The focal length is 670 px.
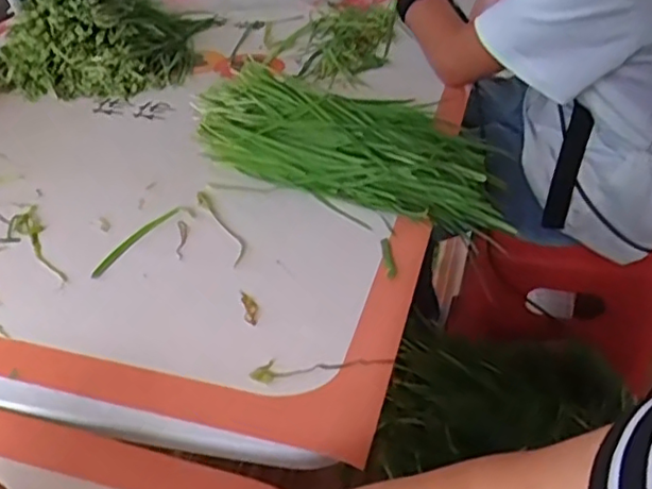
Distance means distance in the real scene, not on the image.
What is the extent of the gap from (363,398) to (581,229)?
64.4 cm

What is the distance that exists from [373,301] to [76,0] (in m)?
0.597

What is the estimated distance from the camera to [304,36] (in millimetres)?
1042

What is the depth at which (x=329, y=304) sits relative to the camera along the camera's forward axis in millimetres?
546

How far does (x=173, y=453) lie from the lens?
0.436m

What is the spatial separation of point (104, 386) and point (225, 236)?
0.191 meters

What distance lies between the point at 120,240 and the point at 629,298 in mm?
807

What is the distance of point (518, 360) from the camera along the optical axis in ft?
3.473

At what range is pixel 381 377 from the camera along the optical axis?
0.480 metres

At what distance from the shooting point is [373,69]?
89.8 centimetres

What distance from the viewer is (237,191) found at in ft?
2.253

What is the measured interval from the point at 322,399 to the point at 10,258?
0.323m

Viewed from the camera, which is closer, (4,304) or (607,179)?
(4,304)

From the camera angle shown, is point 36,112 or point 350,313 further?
point 36,112

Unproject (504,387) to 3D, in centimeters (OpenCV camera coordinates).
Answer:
(26.8, 21.4, 100.1)

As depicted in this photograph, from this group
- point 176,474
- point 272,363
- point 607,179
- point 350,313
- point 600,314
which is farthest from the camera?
point 600,314

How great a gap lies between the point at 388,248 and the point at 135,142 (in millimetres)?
349

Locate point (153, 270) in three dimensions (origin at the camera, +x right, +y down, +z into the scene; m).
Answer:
(-0.149, 0.023, 0.579)

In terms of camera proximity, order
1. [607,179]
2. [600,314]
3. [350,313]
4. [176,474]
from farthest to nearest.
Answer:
[600,314], [607,179], [350,313], [176,474]

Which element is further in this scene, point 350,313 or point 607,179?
point 607,179

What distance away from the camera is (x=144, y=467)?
0.431 m

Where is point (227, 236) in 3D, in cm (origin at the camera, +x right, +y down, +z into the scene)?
(-9.1, -0.7, 61.7)

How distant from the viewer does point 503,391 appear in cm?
99.6
